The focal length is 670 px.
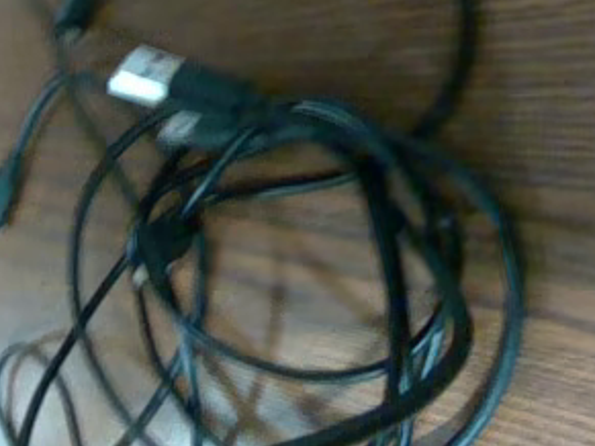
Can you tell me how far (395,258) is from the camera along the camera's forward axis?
0.529 feet

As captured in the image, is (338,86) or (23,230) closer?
(338,86)

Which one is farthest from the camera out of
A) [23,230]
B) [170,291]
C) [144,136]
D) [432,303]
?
[23,230]

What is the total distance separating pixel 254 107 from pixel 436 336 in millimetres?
70

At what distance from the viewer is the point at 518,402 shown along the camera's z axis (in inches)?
5.91

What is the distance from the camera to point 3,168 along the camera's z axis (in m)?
0.262

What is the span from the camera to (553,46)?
0.478 feet

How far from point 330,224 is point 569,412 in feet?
0.235

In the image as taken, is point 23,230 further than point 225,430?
Yes

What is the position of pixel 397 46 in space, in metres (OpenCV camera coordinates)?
(0.023, -0.042, 0.166)

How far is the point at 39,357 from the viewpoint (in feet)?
0.849

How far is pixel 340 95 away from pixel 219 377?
0.300 ft

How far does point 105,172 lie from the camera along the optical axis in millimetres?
229

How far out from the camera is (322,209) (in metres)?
0.179

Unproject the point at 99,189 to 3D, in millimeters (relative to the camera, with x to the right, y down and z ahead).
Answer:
(-71, -12, 234)

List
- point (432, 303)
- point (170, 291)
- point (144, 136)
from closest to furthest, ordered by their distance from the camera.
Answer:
point (432, 303), point (170, 291), point (144, 136)

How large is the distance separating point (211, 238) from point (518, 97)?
0.315 feet

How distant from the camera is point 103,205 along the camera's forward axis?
23.2cm

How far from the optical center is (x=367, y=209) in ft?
0.562

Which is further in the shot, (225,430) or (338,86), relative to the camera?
(225,430)

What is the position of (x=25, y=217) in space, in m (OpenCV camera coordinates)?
(-0.111, -0.002, 0.261)

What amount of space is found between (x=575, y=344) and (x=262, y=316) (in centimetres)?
8.3

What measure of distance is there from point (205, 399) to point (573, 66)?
13.7cm
